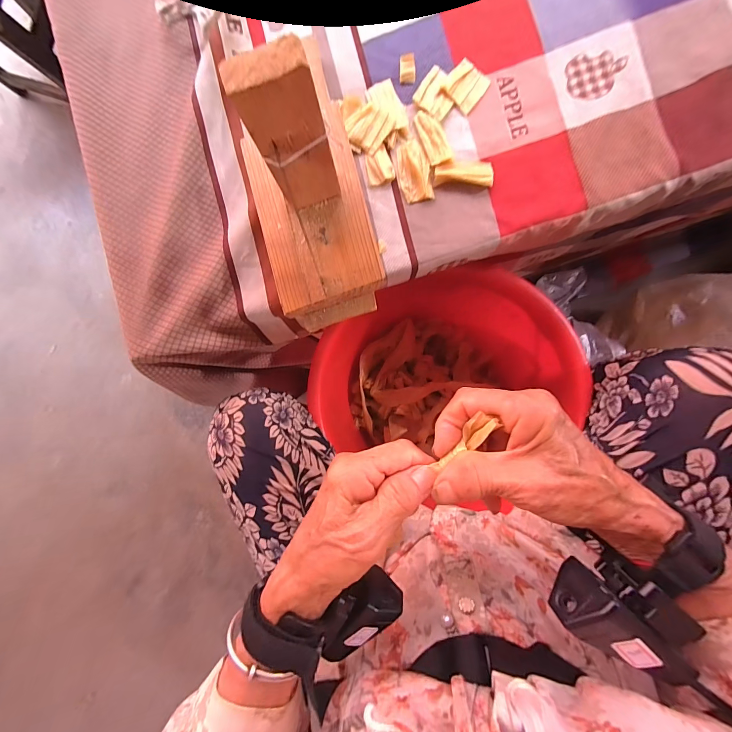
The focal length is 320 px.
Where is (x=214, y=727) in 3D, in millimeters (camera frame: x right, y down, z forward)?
(-90, 215, 191)

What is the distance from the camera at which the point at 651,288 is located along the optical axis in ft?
1.707

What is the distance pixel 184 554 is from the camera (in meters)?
0.701

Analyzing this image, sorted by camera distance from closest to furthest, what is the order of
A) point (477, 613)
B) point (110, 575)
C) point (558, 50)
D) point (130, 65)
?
point (477, 613) → point (558, 50) → point (130, 65) → point (110, 575)

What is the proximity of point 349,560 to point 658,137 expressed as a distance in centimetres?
41.3

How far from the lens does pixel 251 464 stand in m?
0.304

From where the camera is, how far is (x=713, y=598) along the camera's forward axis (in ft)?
0.555

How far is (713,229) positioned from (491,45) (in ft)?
1.992

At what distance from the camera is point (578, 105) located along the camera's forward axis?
286mm

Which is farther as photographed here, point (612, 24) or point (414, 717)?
point (612, 24)

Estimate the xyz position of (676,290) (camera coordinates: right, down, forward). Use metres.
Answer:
(0.466, -0.113, 0.483)

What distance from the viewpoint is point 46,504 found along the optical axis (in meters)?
0.764

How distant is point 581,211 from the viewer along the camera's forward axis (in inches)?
11.17

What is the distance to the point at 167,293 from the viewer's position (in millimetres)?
299

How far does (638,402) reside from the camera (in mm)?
274

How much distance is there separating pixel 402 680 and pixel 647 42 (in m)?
0.539

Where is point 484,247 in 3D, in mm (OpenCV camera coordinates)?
(109, -109, 296)

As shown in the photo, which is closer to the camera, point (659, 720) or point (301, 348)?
point (659, 720)

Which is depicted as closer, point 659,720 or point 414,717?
point 659,720

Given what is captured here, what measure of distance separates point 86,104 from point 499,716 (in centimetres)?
55.4

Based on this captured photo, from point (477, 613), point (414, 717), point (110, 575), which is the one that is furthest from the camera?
point (110, 575)

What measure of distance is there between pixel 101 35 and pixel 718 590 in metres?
0.644

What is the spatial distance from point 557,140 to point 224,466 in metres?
0.426
